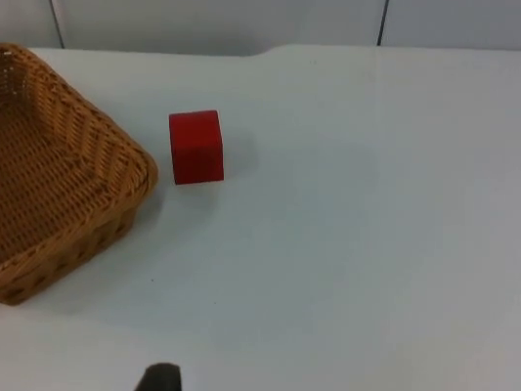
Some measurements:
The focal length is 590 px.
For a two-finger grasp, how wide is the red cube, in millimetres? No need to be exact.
48
